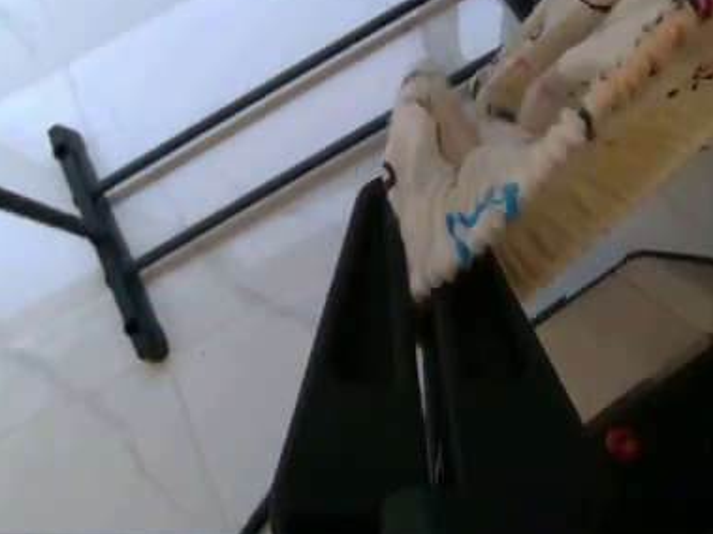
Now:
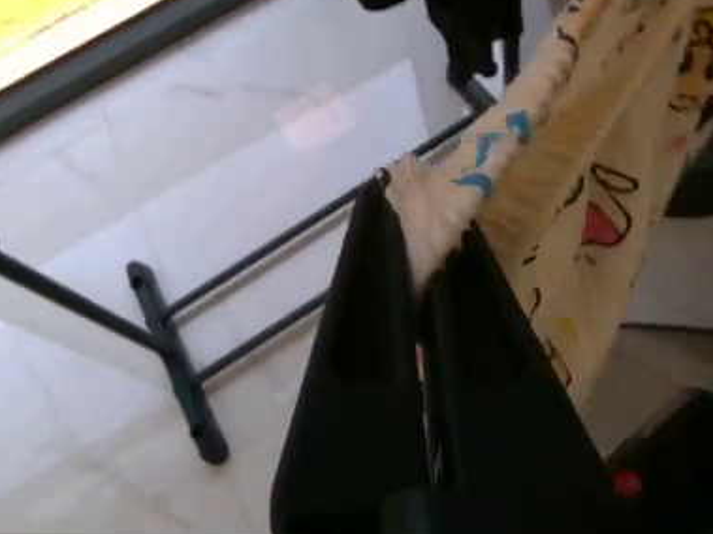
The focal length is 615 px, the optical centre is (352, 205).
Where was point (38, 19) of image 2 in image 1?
out of view
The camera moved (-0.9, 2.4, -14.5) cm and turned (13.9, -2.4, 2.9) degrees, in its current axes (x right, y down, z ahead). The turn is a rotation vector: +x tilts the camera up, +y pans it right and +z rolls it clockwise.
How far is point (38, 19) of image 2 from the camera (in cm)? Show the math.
Match in image 1: out of view, so can't triangulate
Estimated depth ≈ 242.6 cm
